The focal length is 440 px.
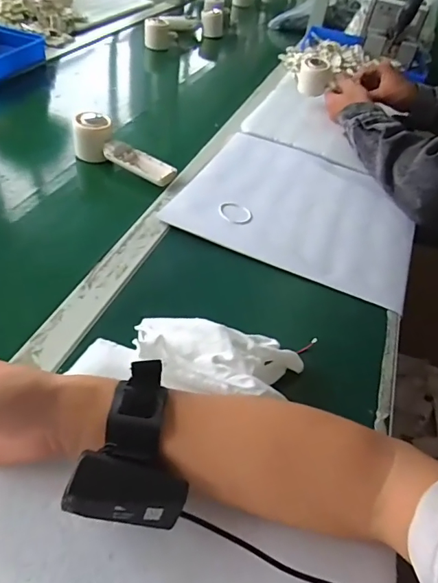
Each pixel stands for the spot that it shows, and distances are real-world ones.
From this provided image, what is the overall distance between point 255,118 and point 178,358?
0.581 meters

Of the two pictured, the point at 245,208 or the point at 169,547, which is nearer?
the point at 169,547

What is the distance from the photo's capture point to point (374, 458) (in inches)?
10.80

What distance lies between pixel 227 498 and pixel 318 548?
0.068 metres

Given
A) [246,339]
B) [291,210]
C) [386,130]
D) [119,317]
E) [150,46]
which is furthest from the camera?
[150,46]

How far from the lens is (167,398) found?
29.7cm

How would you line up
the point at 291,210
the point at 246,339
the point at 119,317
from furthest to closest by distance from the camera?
1. the point at 291,210
2. the point at 119,317
3. the point at 246,339

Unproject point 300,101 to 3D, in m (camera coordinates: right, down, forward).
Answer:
(0.161, -0.375, 0.867)

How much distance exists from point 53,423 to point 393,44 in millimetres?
1157

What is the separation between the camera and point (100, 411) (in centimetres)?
28.8

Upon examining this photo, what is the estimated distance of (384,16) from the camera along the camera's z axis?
3.507ft

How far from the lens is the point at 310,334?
0.497 meters

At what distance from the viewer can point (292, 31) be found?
1359 mm

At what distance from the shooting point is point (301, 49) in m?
1.076

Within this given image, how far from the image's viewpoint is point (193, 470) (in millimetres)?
285

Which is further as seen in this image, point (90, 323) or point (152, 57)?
point (152, 57)

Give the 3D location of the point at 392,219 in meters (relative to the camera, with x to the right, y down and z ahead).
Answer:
(0.255, -0.105, 0.645)

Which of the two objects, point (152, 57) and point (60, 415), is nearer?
point (60, 415)

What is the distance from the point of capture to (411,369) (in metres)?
0.881

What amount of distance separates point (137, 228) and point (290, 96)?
1.695 feet

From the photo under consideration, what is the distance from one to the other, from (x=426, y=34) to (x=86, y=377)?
1.628 meters

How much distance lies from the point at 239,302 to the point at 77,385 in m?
0.247

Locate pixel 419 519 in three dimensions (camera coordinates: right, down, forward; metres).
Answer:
(0.111, 0.126, 0.243)
